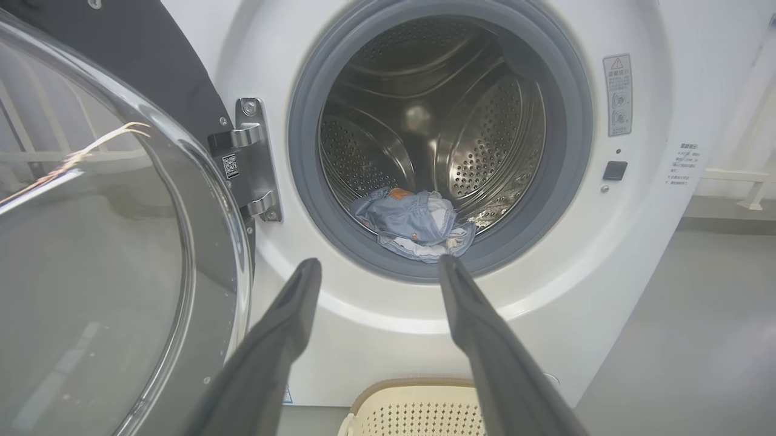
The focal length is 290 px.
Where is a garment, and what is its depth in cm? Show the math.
Position in the image: (410, 218)
Edge pixels: (359, 220), (475, 231)
Size in the image = √((475 − 359)² + (231 − 220)²) = 117 px
Real size ≈ 18.5 cm
Depth = focal length × real size ÷ size in the image = 290 × 18.5 ÷ 117 = 45.9 cm
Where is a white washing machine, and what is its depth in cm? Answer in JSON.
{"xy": [370, 71], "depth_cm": 61.3}
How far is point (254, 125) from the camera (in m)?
0.31
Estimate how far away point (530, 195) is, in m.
0.38
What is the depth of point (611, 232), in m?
0.36
